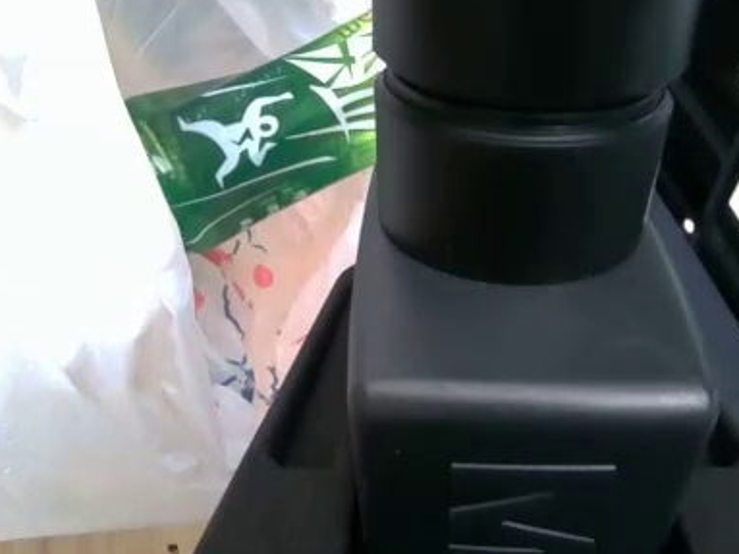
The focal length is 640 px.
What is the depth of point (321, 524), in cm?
7.2
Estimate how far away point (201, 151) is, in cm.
26.5
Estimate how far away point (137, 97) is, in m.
0.272
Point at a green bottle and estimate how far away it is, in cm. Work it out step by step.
Pixel: (253, 138)
Opposite edges: (252, 71), (299, 200)
Size in pixels = √((299 - 252)² + (200 - 71)²) = 137 px
Physical size ≈ 5.8 cm
Distance from the camera = focal length × physical size / size in pixels = 640 × 5.8 / 137 = 27.1 cm
